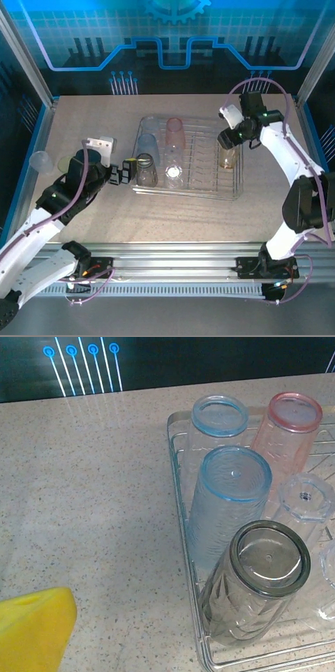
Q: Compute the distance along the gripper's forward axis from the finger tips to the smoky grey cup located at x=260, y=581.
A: 0.074 meters
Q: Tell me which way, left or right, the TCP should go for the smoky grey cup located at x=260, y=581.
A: Right
